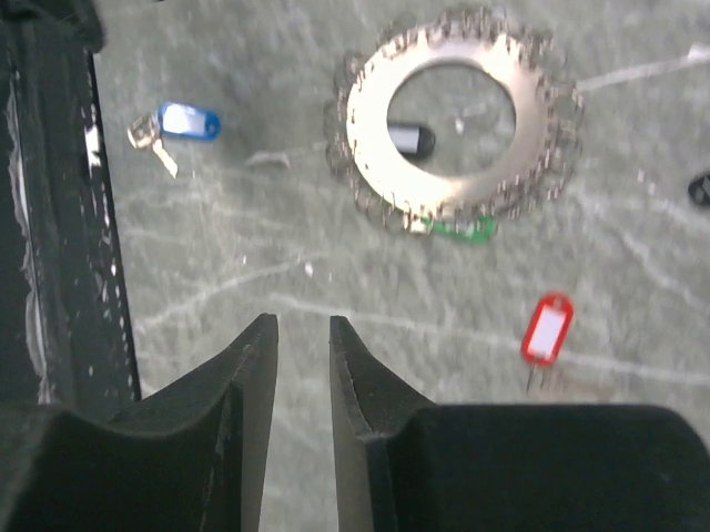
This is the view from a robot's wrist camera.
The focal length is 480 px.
Facing the camera, which way do I nudge the red-tagged key at [550, 321] so it gets nearer the blue-tagged key at [191, 122], my right or left?
=> Right.
Suppose a half-photo thumbnail must include the blue-tagged key at [191, 122]. Which half, left or right, should it show?
=> Left.
If the image were displayed upside down on a monitor, which of the red-tagged key at [550, 321] or the blue-tagged key at [191, 122] would a viewer see further down the screen?
=> The blue-tagged key.
Starting from the middle of the photo, should the arm slide left or right to touch the red-tagged key at [550, 321]?
=> Right.
